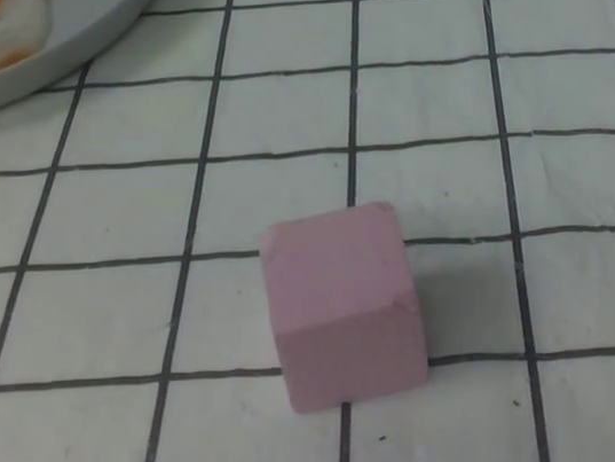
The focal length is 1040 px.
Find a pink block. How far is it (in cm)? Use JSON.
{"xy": [334, 264], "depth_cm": 24.9}
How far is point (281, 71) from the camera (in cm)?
36.2
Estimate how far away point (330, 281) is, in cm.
24.6
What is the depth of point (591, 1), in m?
0.376
